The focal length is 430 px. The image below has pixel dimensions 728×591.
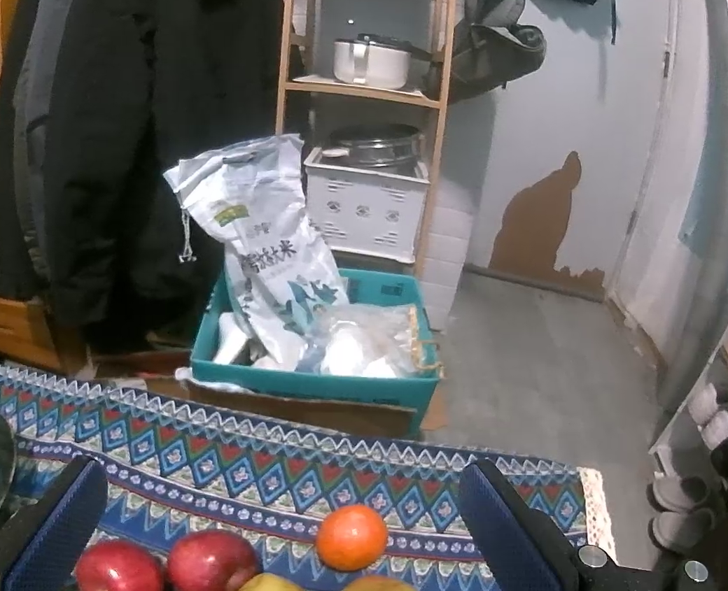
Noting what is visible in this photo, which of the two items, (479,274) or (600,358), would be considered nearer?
(600,358)

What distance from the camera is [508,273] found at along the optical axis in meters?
1.728

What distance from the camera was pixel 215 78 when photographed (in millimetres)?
610

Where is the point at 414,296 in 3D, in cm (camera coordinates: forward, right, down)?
(76.5, 9.0, 0.2)

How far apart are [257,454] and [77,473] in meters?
0.359

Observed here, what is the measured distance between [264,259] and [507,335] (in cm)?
101.2

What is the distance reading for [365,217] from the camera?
2.581ft

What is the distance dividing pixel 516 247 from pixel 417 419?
48.30 inches

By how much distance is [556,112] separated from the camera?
4.511ft

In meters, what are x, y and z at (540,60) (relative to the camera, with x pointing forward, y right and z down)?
(0.662, 0.339, -0.430)

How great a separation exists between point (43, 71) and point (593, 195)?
1.745 meters

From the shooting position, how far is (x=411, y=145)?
85.2cm

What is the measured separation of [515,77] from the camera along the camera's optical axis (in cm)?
72.5

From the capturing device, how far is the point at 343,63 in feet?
2.412

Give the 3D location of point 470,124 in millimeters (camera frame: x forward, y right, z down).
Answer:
(999, 278, -424)

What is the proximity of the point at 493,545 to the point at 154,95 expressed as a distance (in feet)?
2.243

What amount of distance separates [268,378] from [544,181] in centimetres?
138.2

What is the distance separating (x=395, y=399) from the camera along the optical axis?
23.52 inches

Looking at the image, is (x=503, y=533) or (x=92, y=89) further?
(x=92, y=89)

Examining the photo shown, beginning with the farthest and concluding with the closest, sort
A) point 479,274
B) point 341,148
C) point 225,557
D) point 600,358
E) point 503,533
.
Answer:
1. point 479,274
2. point 600,358
3. point 341,148
4. point 225,557
5. point 503,533

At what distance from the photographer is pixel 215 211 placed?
563 mm

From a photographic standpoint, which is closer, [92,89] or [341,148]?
[92,89]

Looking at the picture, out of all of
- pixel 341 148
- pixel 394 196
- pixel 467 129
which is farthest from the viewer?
pixel 467 129
